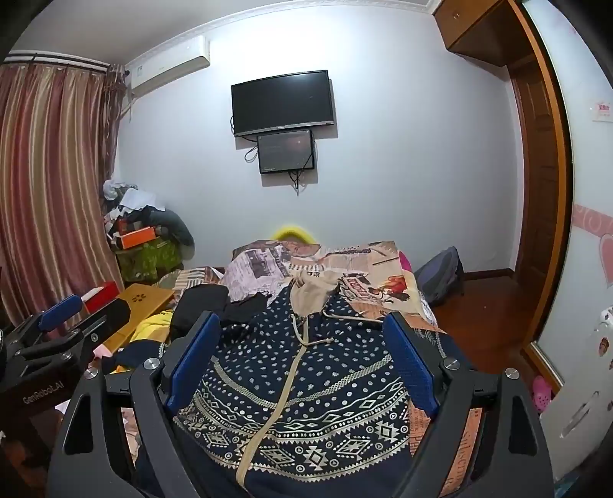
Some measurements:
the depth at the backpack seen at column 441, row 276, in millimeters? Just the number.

1423

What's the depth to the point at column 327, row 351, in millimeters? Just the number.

438

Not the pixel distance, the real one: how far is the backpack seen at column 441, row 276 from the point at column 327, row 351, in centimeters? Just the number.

135.2

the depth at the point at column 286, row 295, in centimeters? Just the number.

68.1

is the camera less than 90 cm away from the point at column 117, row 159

nope

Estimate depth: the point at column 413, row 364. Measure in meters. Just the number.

0.077

